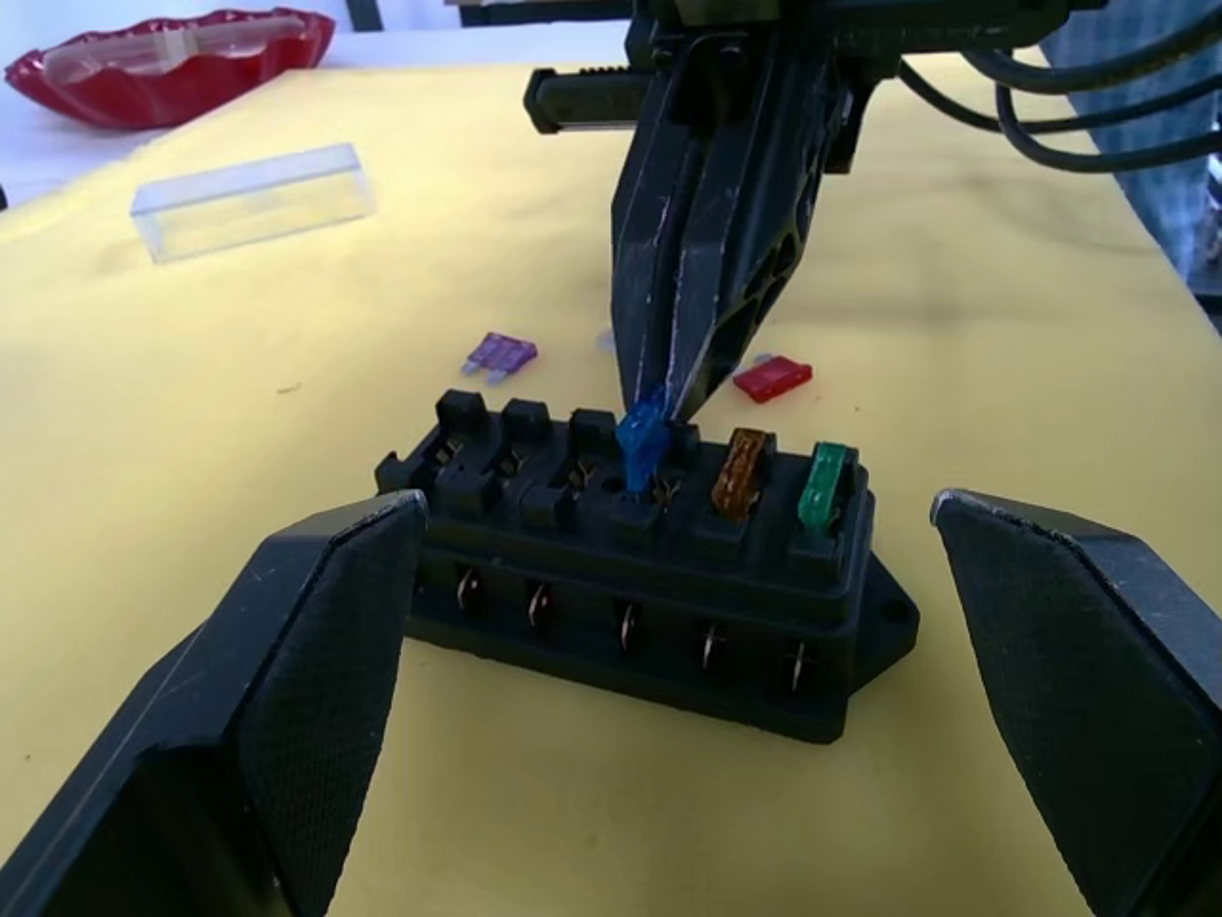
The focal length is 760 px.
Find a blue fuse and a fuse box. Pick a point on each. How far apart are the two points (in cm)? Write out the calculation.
Blue fuse: pixel (642, 438), depth: about 13.4 cm
Fuse box: pixel (650, 572), depth: about 13.1 cm
Gap in the image plane: about 2.3 cm
Depth gap = 13.4 - 13.1 = 0.3 cm
Total distance = sqrt(gap in the image plane^2 + depth gap^2) = sqrt(2.3^2 + 0.3^2) = 2.3 cm
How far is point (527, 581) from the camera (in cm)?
14.2
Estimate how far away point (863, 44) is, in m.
0.144
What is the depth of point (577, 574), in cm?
13.8
